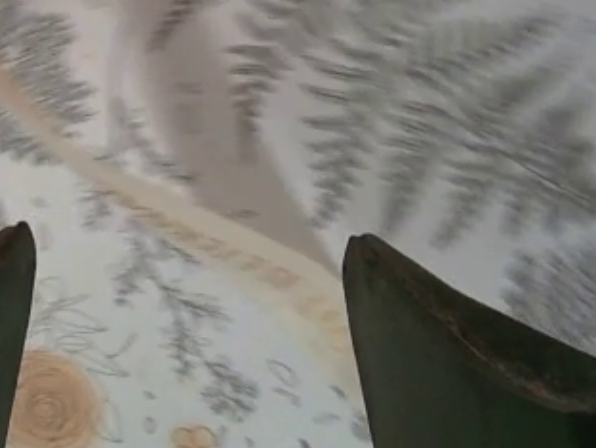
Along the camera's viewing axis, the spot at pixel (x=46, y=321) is 23.7 cm out.
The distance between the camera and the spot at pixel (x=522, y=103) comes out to 22.4 cm.
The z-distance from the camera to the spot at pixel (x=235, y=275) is 23.6 cm.
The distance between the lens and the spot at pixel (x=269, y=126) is 22.2 cm.
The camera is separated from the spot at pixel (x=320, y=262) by 23.6 cm.
